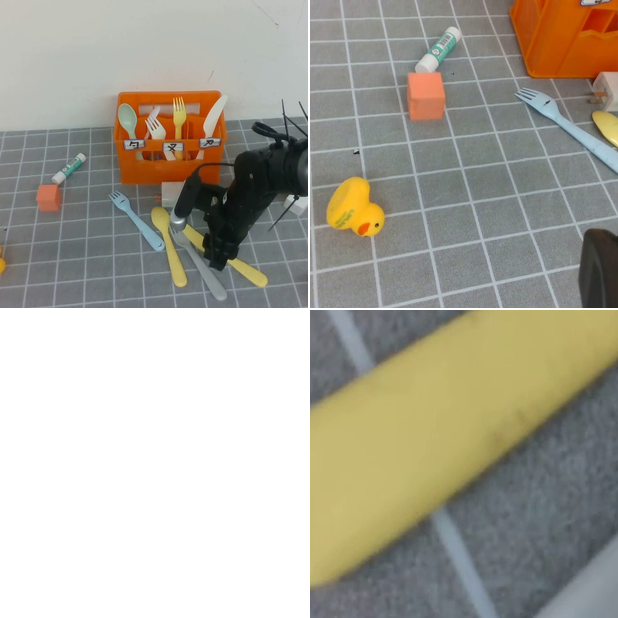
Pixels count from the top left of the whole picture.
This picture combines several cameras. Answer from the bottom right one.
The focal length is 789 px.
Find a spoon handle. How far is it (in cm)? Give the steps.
Position in the image: (477, 422)
Edge pixels: (472, 310), (549, 417)
Apparent size = √((549 - 472)² + (417 - 310)²) = 132 px
True size ≈ 1.8 cm
Depth = focal length × true size / apparent size = 789 × 1.8 / 132 = 10.8 cm
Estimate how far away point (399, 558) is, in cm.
11.8
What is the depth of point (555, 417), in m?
0.12
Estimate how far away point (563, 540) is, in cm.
11.8
